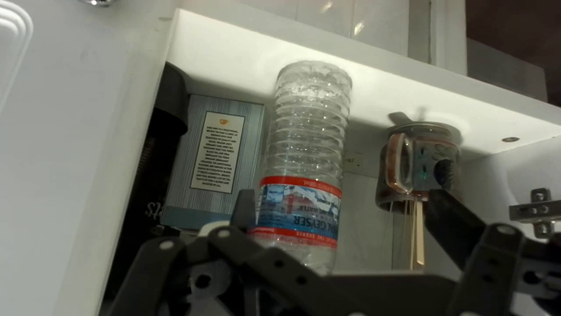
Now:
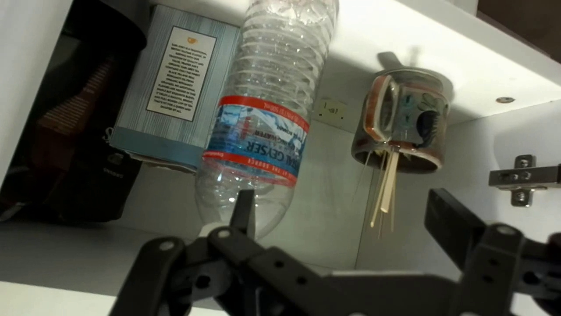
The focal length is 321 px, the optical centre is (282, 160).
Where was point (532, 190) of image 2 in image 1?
[552, 222]
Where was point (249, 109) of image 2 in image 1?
[291, 187]
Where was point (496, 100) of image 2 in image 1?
[502, 140]
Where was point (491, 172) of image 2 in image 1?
[510, 207]
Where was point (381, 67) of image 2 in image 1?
[393, 123]
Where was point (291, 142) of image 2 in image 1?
[330, 211]
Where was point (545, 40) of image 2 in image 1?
[537, 55]
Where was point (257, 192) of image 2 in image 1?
[306, 260]
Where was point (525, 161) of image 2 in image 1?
[540, 195]
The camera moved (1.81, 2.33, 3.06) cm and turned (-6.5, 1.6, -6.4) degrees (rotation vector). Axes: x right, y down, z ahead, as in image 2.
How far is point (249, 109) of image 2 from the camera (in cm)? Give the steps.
In image 1: (291, 187)
Lens distortion: small
Corrected for the turn = (291, 187) rotated by (6.5, -1.6, 6.4) degrees = (281, 151)
Disparity in y = 151 - 109 = 42 px
Pixels from centre = 151 - 160 = -9 px
Depth = (focal length × move down - pixels from centre × move ahead) / disparity = (321 × 2.33 - (-9) × 3.06) / 42 = (747.93 - (-27.54)) / 42 = 775.47 / 42 = 18.5 cm
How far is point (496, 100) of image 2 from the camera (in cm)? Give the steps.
In image 1: (502, 140)
Lens distortion: small
Corrected for the turn = (502, 140) rotated by (6.5, -1.6, 6.4) degrees = (494, 128)
Disparity in y = 128 - 100 = 28 px
Pixels from centre = 128 - 160 = -32 px
Depth = (focal length × move down - pixels from centre × move ahead) / disparity = (321 × 2.33 - (-32) × 3.06) / 28 = (747.93 - (-97.92)) / 28 = 845.85 / 28 = 30.2 cm
